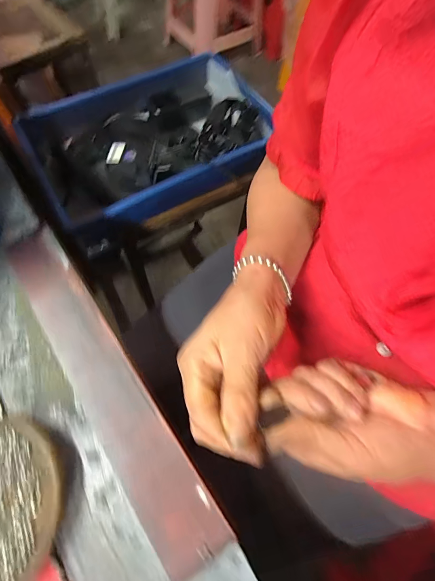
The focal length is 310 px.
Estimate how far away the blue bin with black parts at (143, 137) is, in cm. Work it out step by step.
Endpoints: (44, 190), (254, 89)
True size ≈ 42.8 cm
Size in the image = √((254 − 44)² + (190 − 89)²) = 233 px
Distance from the camera = focal length × true size ÷ size in the image = 310 × 42.8 ÷ 233 = 56.9 cm
